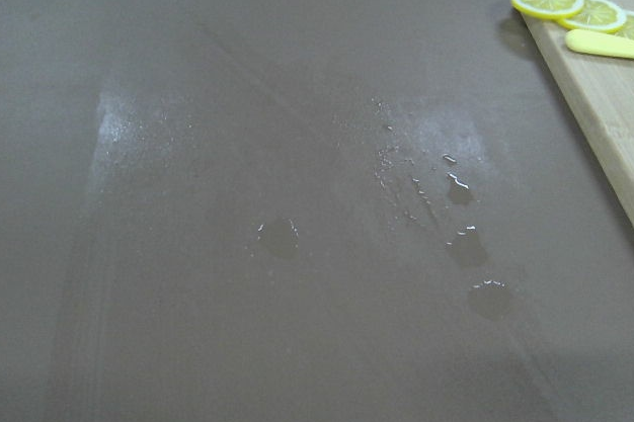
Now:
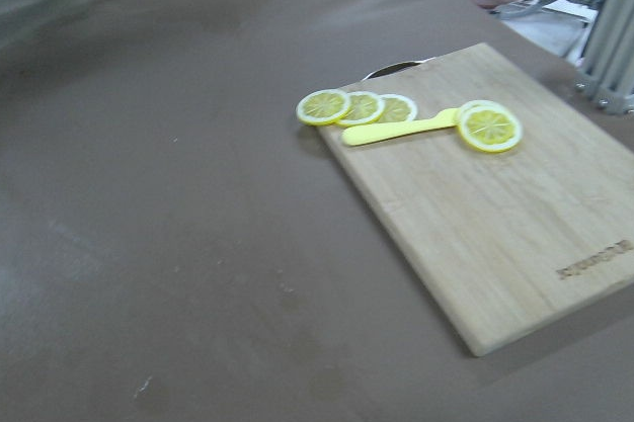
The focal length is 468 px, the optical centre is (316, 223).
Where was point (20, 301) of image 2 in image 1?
[153, 91]
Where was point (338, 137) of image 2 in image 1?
[558, 37]
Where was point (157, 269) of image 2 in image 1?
[309, 110]
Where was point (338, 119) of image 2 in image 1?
[564, 18]
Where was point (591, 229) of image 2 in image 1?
out of view
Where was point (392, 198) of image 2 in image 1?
[617, 123]
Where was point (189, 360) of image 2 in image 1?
[328, 215]
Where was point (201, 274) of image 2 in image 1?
[358, 132]
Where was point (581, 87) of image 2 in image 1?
out of view
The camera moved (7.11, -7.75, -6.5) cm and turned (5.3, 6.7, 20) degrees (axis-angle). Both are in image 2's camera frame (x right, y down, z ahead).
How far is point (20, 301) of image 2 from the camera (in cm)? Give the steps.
Same point in image 1: (153, 91)
Lens distortion: small
Without the rotation = (153, 91) rotated by (-5.3, -6.7, -20) degrees = (63, 205)
Parallax in y = 205 - 301 = -96 px
Pixels from centre = 205 - 223 = -18 px
Depth = (focal length * move down - pixels from centre * move ahead) / parallax = (468 * (-7.75) - (-18) * (-6.5)) / (-96) = (-3627 - 117) / (-96) = -3744 / (-96) = 39.0 cm
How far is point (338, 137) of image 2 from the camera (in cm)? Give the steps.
Same point in image 1: (558, 37)
Lens distortion: small
Without the rotation = (558, 37) rotated by (-5.3, -6.7, -20) degrees = (423, 35)
Parallax in y = 35 - 137 = -102 px
Pixels from centre = 35 - 223 = -188 px
Depth = (focal length * move down - pixels from centre * move ahead) / parallax = (468 * (-7.75) - (-188) * (-6.5)) / (-102) = (-3627 - 1222) / (-102) = -4849 / (-102) = 47.5 cm
